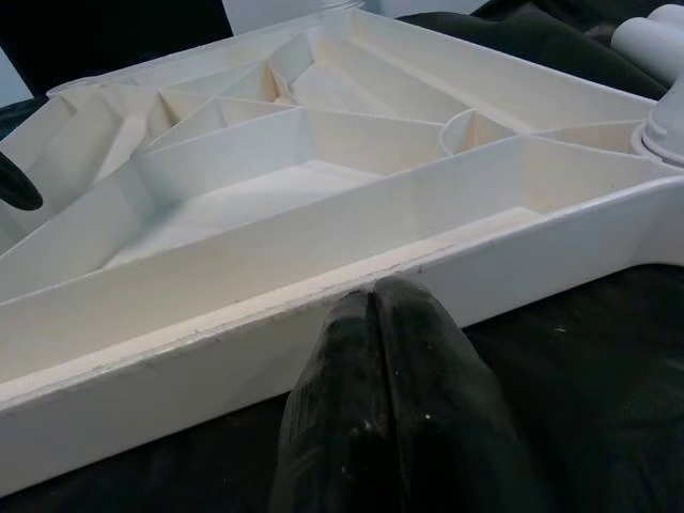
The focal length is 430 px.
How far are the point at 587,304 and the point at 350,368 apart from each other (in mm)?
90

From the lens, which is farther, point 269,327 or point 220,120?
point 220,120

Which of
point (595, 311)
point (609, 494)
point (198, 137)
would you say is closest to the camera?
point (609, 494)

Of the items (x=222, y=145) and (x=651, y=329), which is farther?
(x=222, y=145)

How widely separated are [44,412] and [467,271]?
0.330ft

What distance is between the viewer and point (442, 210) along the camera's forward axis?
5.29 inches

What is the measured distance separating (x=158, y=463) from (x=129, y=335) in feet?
0.12

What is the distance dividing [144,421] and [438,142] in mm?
128

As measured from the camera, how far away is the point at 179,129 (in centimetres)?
20.0

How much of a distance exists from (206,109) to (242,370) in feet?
0.52

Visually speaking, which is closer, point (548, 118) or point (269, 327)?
point (269, 327)

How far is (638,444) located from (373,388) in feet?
0.22

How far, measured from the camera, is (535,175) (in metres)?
0.14

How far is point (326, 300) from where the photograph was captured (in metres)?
0.09

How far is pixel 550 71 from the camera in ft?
0.52

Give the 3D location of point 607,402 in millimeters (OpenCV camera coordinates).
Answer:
(60, 35, 98)

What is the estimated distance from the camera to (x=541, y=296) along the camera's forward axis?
0.12 metres

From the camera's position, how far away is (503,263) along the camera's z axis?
10.7 centimetres

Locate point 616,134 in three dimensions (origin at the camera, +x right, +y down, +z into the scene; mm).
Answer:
(80, -34, 126)

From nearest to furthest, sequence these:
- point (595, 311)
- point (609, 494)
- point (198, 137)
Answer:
point (609, 494), point (595, 311), point (198, 137)

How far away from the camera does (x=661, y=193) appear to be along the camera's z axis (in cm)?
10.3

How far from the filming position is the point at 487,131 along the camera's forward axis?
0.16 meters

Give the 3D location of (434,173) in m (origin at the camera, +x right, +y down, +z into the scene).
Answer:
(0.027, -0.022, 0.126)
